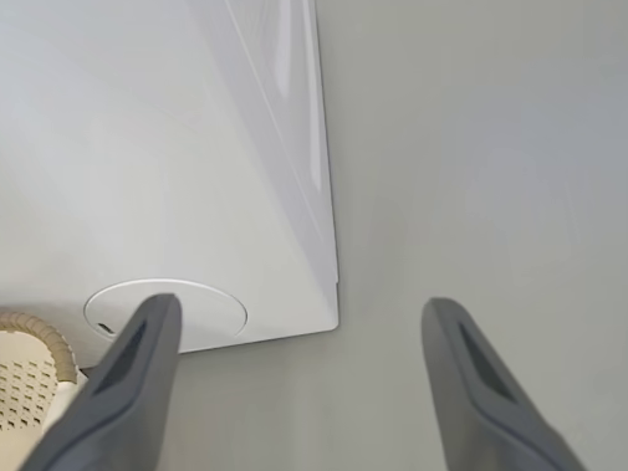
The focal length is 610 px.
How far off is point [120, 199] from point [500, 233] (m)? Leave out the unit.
0.276
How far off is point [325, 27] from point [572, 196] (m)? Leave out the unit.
0.305
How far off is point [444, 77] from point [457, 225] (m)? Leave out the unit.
0.156
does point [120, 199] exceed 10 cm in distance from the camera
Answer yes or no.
yes
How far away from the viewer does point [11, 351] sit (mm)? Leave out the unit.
360
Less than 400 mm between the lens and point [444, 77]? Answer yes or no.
no
